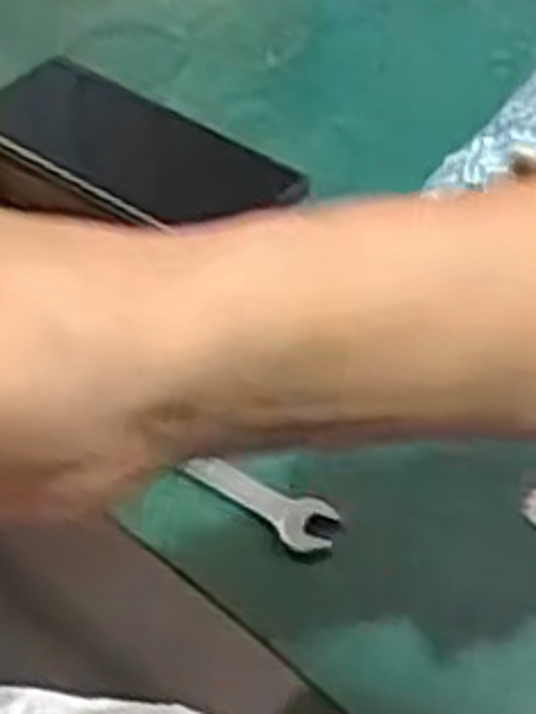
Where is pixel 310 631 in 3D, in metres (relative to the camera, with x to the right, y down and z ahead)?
(0.016, 0.101, 0.516)

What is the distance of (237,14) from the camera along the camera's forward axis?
0.764 meters

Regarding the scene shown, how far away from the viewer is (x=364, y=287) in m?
0.267

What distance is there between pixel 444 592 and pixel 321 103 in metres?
0.310

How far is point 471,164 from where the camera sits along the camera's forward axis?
0.660 metres

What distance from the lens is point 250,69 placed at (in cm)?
74.2

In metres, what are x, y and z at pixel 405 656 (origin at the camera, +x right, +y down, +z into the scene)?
(0.050, 0.109, 0.509)

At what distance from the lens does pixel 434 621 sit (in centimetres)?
52.1

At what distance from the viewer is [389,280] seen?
0.887 feet

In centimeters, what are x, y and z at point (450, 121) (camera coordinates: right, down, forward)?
(10.0, -12.9, 75.0)

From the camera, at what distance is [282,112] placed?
727 millimetres

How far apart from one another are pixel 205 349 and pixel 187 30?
1.722 ft

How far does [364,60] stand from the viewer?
2.517 ft

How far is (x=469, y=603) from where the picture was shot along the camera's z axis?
20.74 inches
